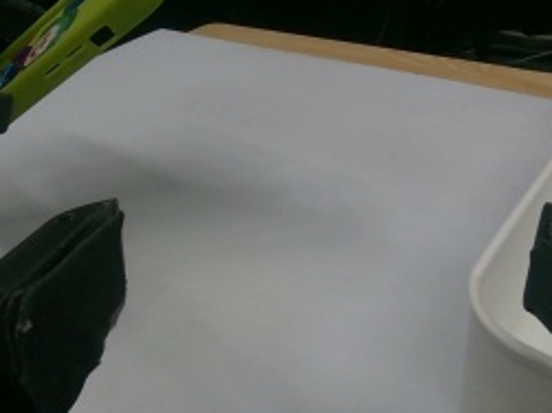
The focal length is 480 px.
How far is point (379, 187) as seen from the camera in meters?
0.331

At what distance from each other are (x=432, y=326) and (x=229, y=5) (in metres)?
1.493

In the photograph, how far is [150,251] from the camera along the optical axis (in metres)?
0.310

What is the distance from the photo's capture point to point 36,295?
6.4cm

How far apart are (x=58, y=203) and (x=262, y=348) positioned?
8.53 inches

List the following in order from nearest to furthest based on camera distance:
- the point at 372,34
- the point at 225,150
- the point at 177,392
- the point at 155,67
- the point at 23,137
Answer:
the point at 177,392, the point at 225,150, the point at 23,137, the point at 155,67, the point at 372,34

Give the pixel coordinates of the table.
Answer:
(284, 190)

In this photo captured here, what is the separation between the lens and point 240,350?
24.3 cm

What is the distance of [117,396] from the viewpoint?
0.232m

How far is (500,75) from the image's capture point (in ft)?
1.577

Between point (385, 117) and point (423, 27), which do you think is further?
point (423, 27)

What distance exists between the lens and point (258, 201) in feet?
1.109

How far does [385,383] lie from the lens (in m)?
0.219

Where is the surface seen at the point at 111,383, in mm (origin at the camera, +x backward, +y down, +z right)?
(-239, 88, -82)

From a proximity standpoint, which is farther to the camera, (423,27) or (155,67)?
(423,27)

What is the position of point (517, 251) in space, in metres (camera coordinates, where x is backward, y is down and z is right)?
(-0.162, 0.015, 0.082)

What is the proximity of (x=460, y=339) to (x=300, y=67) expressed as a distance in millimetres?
355

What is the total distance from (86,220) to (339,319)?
189mm

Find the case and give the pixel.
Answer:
(64, 20)
